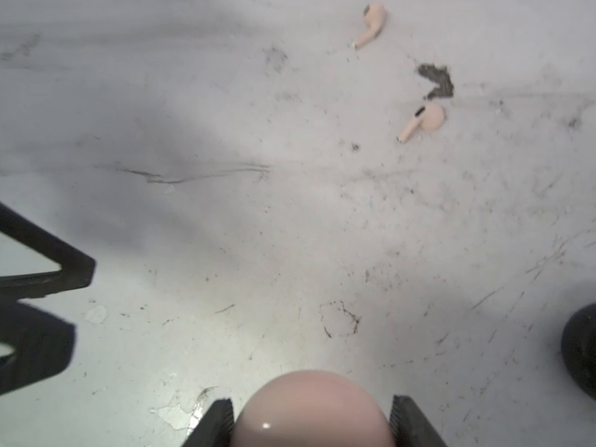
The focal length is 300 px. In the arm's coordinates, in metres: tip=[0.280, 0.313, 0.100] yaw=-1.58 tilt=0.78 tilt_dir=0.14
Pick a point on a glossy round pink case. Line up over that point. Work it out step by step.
Glossy round pink case: pixel (312, 445)
Where the gripper would land: (310, 415)
Gap right in the image ≈ 0.003 m
Gap up in the image ≈ -0.003 m
Image right, in the arm's axes = (cos(yaw), sin(yaw)) = (cos(-1.58), sin(-1.58)) = (-0.009, -1.000)
Image up, in the arm's axes = (-sin(yaw), cos(yaw)) = (1.000, -0.009)
Move = gap right * image right + gap up * image up = 0.003 * (-0.009, -1.000) + (-0.003) * (1.000, -0.009) = (-0.003, -0.003) m
New position = tip + move = (0.280, 0.313) + (-0.003, -0.003) = (0.277, 0.310) m
Distance to move = sqrt((-0.003)^2 + (-0.003)^2) = 0.004 m
Lined up already (within 0.02 m)? 0.004 < 0.02, so yes
